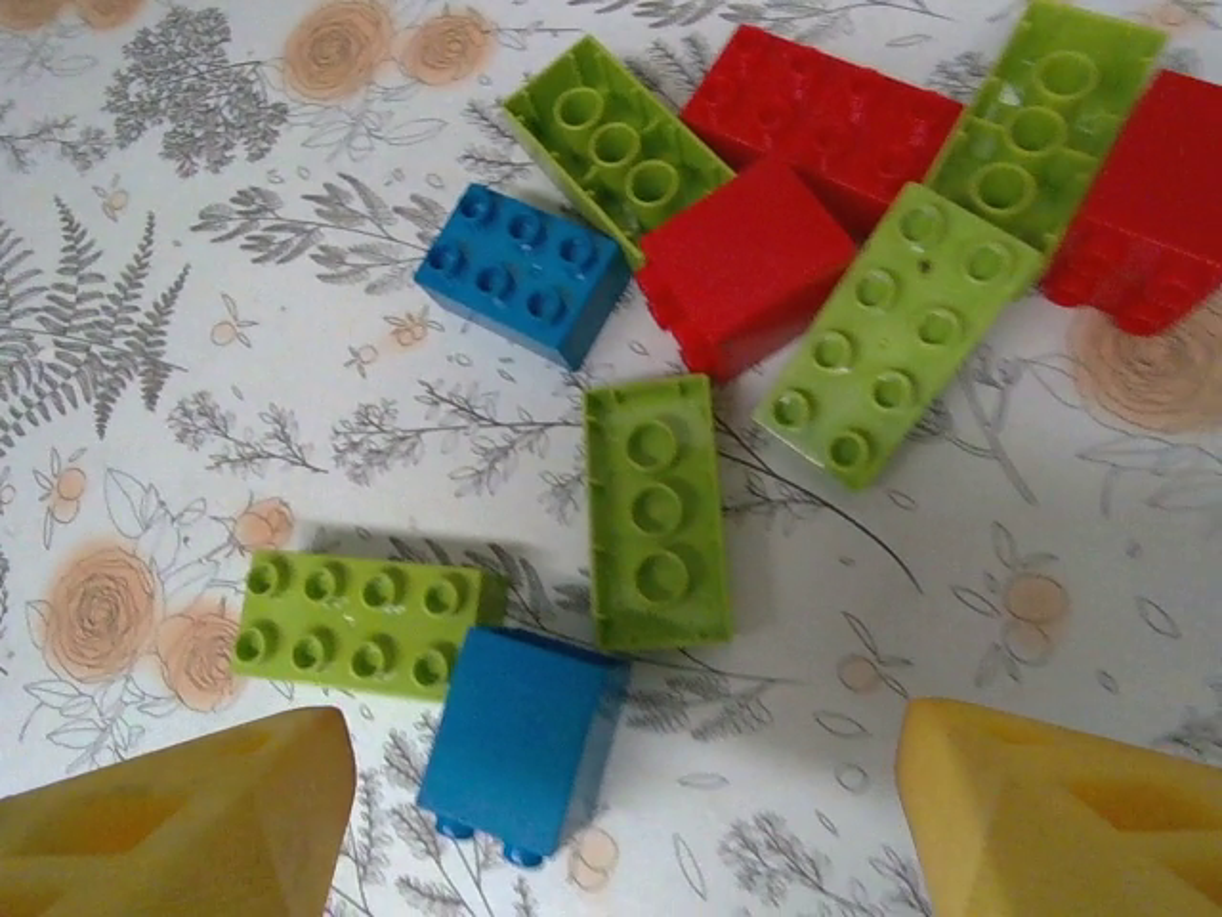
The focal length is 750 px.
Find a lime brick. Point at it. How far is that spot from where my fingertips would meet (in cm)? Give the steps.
Where the fingertips would meet: pixel (626, 742), depth ≈ 9.3 cm
Lime brick: pixel (659, 509), depth ≈ 17.8 cm
Forward = object depth − fingertip depth = 17.8 − 9.3 = 8.5 cm
Right of the fingertips ≈ 0.9 cm
Down from the fingertips ≈ -2.3 cm
Distance = √(forward² + right² + down²) = √(8.5² + 0.9² + (-2.3)²) = 8.9 cm
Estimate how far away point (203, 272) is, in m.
0.239
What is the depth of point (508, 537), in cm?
19.6
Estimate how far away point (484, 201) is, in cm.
19.4
